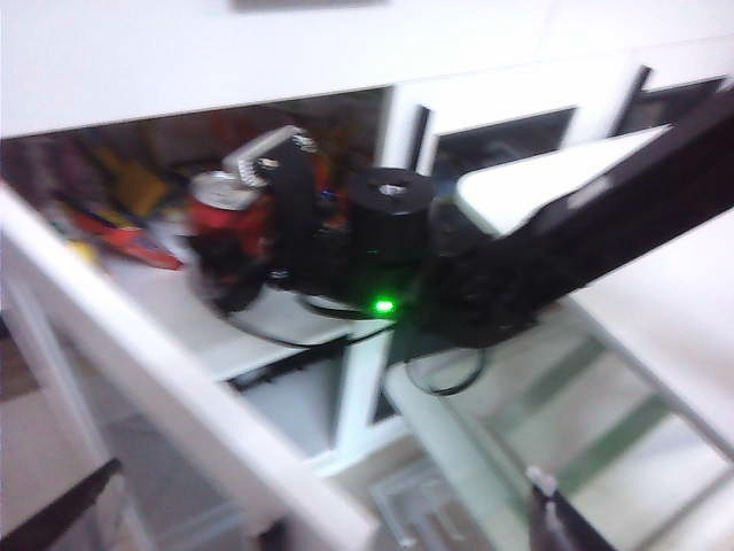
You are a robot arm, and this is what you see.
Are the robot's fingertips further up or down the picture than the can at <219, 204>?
In the picture, the robot's fingertips appear further down.

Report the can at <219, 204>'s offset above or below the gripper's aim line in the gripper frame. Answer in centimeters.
It's 7.0 centimeters down.

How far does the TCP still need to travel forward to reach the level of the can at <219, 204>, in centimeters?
Around 32.2 centimeters to go.

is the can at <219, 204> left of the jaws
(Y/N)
Y.

